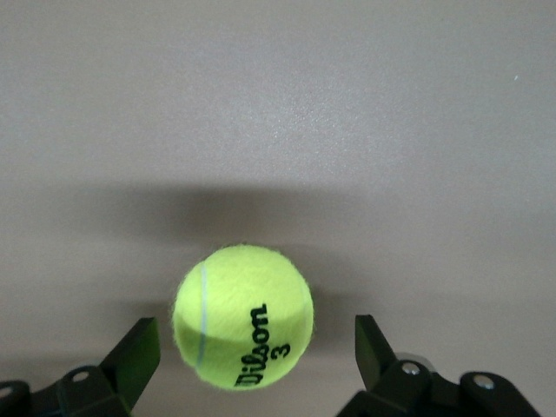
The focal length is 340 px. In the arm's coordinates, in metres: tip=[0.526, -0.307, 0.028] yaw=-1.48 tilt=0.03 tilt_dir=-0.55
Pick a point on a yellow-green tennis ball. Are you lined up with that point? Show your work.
Yellow-green tennis ball: pixel (241, 317)
Going straight down, the gripper lands at: (257, 332)
Error right in the image ≈ -0.005 m
Error up in the image ≈ 0.019 m
Image right, in the arm's axes = (cos(yaw), sin(yaw)) = (cos(-1.48), sin(-1.48)) = (0.091, -0.996)
Image up, in the arm's axes = (-sin(yaw), cos(yaw)) = (0.996, 0.091)
Move = error right * image right + error up * image up = -0.005 * (0.091, -0.996) + 0.019 * (0.996, 0.091) = (0.018, 0.007) m
Target = tip + move = (0.526, -0.307) + (0.018, 0.007) = (0.544, -0.300) m
Distance to move = sqrt(0.018^2 + 0.007^2) = 0.019 m
Lined up (within 0.02 m)? 0.019 < 0.02, so yes
